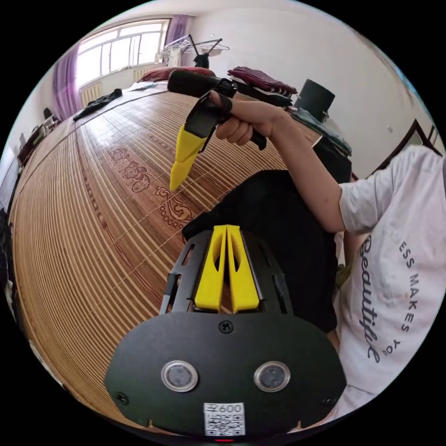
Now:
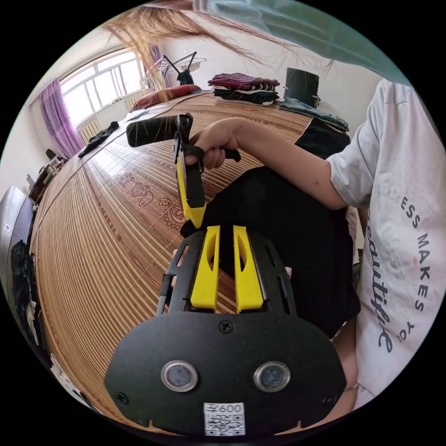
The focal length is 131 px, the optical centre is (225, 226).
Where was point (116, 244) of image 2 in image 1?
[101, 232]
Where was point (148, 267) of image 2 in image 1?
[138, 266]
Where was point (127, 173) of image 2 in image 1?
[121, 148]
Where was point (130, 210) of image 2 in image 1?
[121, 193]
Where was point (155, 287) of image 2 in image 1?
[146, 290]
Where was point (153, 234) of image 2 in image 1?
[146, 228]
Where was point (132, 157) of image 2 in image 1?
[130, 131]
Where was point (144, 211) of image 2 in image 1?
[137, 198]
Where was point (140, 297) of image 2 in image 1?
[127, 298]
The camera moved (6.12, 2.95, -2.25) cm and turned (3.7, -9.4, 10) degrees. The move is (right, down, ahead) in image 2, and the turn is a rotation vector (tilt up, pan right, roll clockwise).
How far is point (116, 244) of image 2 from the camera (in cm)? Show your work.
In image 1: (101, 232)
Lens distortion: too large to triangulate
Estimated depth ≈ 31.2 cm
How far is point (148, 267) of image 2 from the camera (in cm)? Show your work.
In image 1: (138, 266)
Lens distortion: too large to triangulate
Estimated depth ≈ 28.4 cm
